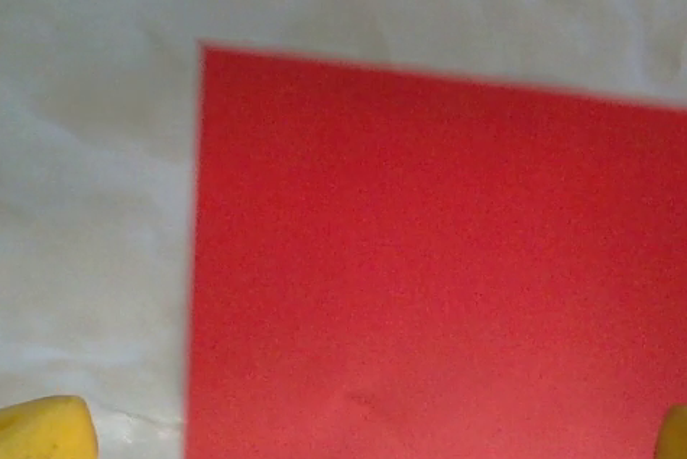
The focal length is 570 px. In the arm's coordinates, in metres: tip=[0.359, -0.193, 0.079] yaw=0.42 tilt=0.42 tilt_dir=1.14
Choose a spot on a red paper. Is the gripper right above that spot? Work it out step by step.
Red paper: pixel (464, 285)
Going straight down, the gripper lands at: (301, 310)
Error right in the image ≈ 0.047 m
Error up in the image ≈ 0.003 m
Image right, in the arm's axes = (cos(yaw), sin(yaw)) = (cos(0.42), sin(0.42)) = (0.913, 0.408)
Image up, in the arm's axes = (-sin(yaw), cos(yaw)) = (-0.408, 0.913)
Move = error right × image right + error up × image up = 0.047 × (0.913, 0.408) + 0.003 × (-0.408, 0.913) = (0.042, 0.022) m
Target = tip + move = (0.359, -0.193) + (0.042, 0.022) = (0.401, -0.171) m
Length of the move = √(0.042² + 0.022²) = 0.047 m
Lined up (within 0.02 m)? 0.047 ≥ 0.02, so no
